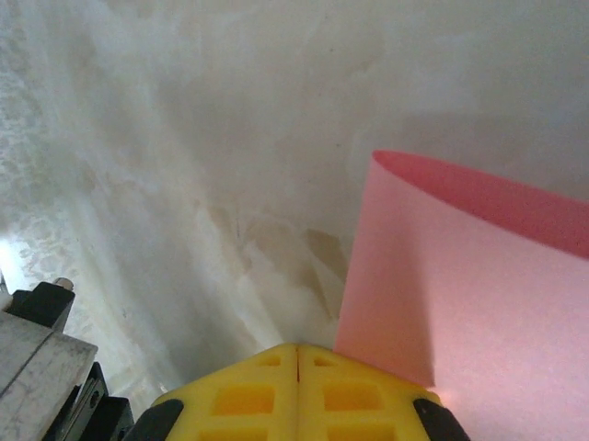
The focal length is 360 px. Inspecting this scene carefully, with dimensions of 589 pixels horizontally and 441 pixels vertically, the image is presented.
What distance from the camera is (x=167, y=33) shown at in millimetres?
94

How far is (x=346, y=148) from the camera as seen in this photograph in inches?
2.66

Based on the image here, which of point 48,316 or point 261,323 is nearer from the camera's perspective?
point 48,316

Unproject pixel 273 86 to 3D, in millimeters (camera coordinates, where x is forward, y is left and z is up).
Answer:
(75, 4, 29)

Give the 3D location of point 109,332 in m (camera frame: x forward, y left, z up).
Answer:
(0.210, 0.108, -0.063)

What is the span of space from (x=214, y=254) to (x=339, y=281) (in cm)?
4.5

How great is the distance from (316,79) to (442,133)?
0.026 m

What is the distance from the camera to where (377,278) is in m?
0.072

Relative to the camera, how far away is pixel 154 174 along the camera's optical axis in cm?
12.0

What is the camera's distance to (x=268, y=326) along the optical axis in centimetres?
10.0

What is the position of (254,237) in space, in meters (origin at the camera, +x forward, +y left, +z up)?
(0.093, 0.010, -0.003)

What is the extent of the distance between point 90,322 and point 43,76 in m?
0.150

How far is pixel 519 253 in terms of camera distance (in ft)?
0.175

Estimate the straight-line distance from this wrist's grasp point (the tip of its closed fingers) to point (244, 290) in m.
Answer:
0.024

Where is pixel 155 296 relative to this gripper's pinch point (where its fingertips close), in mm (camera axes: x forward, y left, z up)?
(55, 58, 6)

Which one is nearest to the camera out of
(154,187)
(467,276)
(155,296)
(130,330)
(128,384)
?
(467,276)

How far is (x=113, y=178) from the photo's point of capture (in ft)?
0.473

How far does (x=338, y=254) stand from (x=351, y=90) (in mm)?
33

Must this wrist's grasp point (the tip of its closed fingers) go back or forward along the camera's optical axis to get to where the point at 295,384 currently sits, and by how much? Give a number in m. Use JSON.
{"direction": "back", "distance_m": 0.025}

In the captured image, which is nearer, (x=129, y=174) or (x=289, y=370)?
(x=289, y=370)

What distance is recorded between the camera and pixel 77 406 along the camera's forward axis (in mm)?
123

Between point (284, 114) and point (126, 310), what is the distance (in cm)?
14.8

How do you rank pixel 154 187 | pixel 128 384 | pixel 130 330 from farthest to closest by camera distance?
pixel 128 384 > pixel 130 330 > pixel 154 187

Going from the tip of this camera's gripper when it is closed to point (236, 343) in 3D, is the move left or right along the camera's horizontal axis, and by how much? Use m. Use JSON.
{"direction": "left", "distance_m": 0.019}

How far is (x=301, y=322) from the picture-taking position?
9.0 cm

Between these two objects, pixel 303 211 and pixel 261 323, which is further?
pixel 261 323
